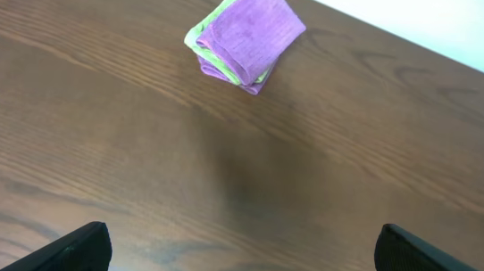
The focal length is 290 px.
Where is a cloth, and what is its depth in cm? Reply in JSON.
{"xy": [249, 35], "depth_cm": 43.9}
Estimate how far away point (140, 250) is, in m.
0.37
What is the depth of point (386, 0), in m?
0.60
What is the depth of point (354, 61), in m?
0.58
